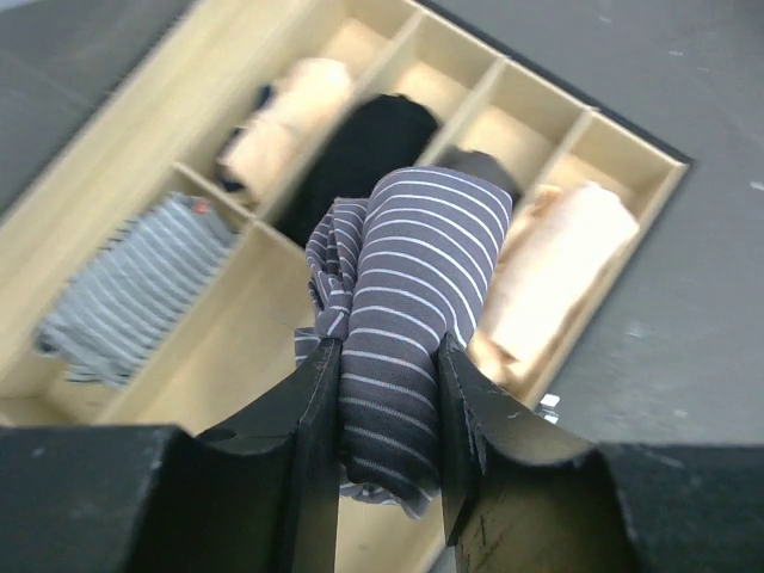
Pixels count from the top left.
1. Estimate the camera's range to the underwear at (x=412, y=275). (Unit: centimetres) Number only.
13.5
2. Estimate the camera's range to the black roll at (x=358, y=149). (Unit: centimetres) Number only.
25.4
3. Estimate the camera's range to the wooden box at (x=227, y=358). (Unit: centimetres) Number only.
27.2
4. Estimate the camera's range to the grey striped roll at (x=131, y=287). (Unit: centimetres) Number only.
23.3
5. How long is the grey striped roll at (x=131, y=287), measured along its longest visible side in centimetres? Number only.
10.6
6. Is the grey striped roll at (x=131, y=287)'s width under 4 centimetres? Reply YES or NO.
NO.
